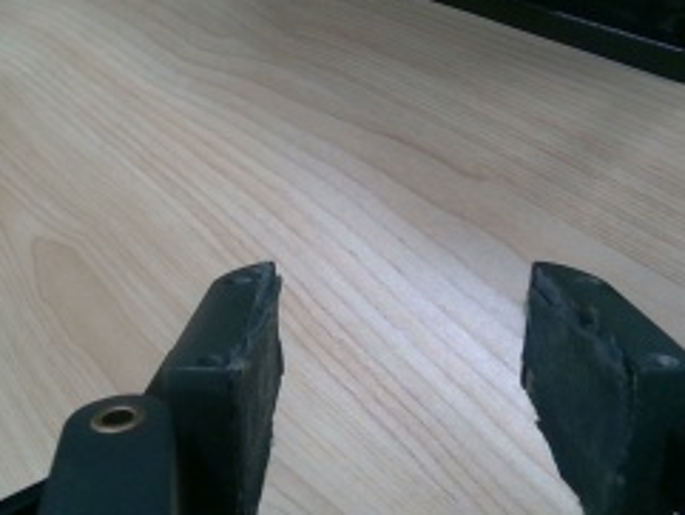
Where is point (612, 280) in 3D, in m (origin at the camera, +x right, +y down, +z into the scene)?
(0.079, 0.007, 0.178)

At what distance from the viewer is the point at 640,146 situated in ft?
0.646

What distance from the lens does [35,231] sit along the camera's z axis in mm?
278

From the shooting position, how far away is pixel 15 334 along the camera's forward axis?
0.251m

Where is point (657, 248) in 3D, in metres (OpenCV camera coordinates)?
(0.092, -0.002, 0.178)

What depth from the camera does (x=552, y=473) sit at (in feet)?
0.520

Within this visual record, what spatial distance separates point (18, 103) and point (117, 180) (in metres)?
0.106

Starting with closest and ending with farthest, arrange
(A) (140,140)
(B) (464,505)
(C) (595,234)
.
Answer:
(B) (464,505)
(C) (595,234)
(A) (140,140)

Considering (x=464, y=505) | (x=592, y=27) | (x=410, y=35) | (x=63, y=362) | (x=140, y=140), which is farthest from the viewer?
(x=140, y=140)

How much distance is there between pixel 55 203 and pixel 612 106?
0.235 m

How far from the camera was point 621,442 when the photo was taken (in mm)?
71

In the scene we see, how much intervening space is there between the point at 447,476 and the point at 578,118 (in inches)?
4.99

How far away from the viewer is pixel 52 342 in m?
0.242

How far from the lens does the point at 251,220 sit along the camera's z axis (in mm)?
238

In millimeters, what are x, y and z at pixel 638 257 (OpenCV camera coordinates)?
(87, 0, 179)

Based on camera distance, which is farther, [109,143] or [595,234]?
[109,143]

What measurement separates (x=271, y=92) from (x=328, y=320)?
0.115m

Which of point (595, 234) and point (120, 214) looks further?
point (120, 214)

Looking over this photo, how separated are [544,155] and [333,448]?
0.118m

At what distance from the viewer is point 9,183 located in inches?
11.87

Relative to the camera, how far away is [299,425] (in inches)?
7.46

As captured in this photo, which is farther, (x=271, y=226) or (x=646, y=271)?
(x=271, y=226)

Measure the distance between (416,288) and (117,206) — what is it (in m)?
0.142
